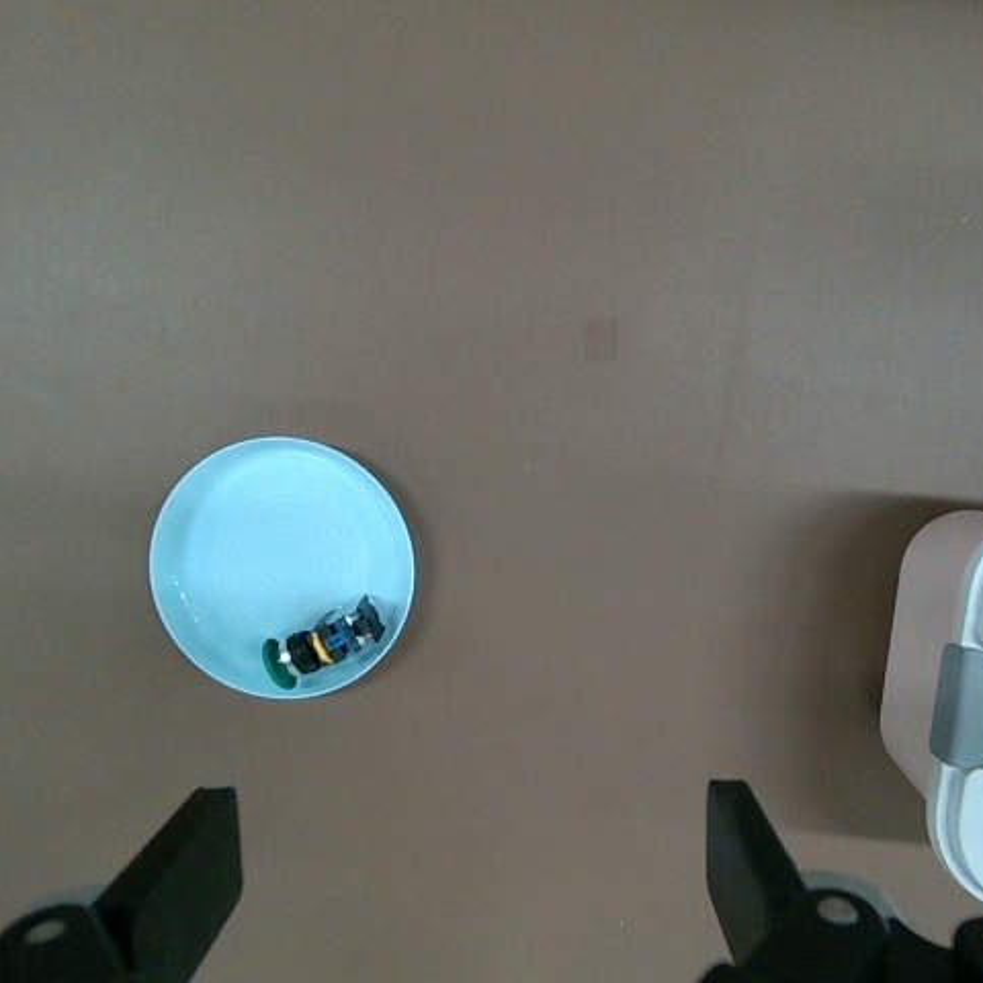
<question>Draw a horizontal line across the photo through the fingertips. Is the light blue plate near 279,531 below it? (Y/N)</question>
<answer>N</answer>
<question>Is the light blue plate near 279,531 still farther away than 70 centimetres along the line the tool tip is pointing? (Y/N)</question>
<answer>N</answer>
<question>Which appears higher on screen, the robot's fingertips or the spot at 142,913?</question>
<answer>the robot's fingertips</answer>
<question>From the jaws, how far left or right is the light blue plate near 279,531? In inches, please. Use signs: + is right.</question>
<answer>-6.6</answer>
